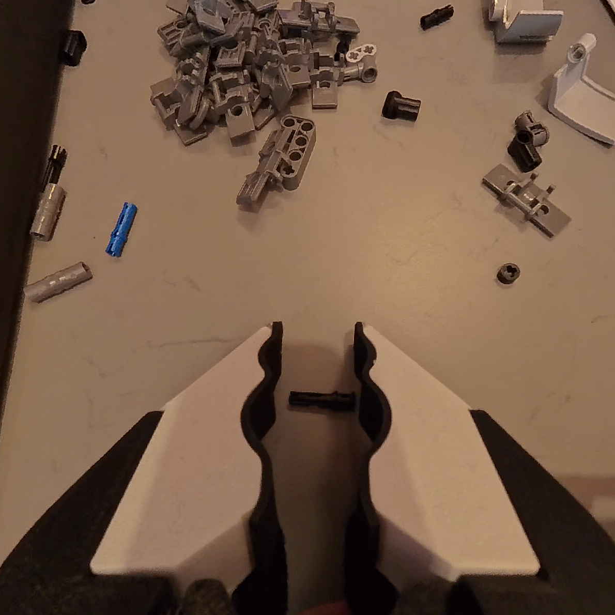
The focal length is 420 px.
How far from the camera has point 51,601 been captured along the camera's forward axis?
0.174 ft

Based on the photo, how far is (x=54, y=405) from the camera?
154mm

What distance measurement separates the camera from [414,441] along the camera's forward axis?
8.1 cm

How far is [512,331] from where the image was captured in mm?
158

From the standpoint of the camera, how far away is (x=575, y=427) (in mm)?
141

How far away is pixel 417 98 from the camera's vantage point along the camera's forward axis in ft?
0.683

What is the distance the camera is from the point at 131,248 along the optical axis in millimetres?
182

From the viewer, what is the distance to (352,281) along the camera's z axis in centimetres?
17.0

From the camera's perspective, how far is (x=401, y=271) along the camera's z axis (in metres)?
0.171
